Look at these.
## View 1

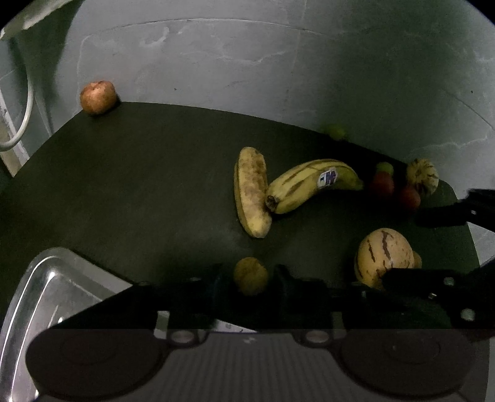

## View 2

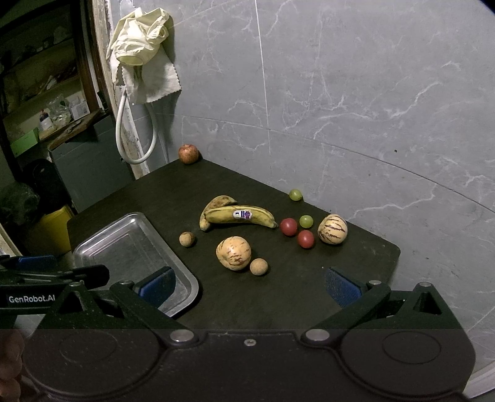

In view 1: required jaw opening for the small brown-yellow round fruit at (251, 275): 0.023 metres
